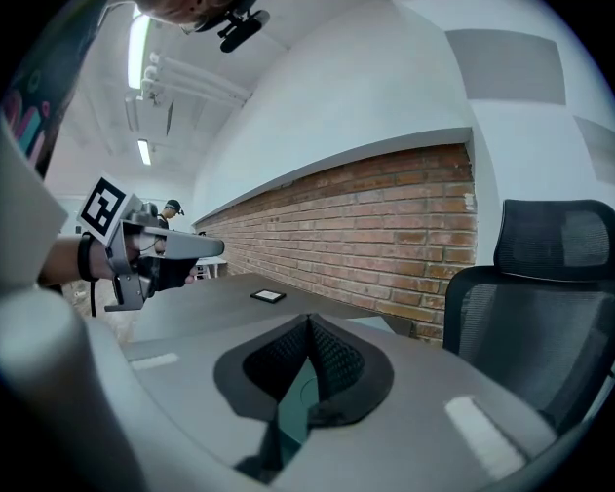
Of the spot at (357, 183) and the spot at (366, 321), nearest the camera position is the spot at (366, 321).
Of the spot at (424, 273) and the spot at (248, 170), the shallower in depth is the spot at (424, 273).
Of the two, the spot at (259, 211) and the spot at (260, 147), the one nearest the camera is the spot at (260, 147).
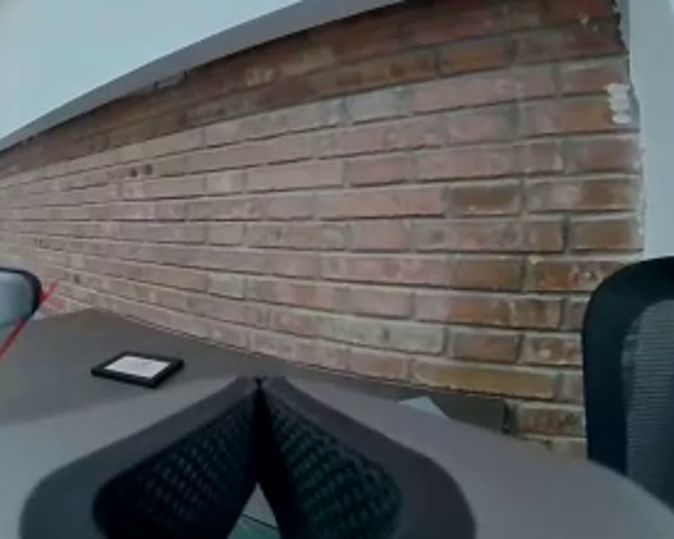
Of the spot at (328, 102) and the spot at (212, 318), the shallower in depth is the spot at (328, 102).
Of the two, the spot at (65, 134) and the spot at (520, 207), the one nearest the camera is the spot at (520, 207).
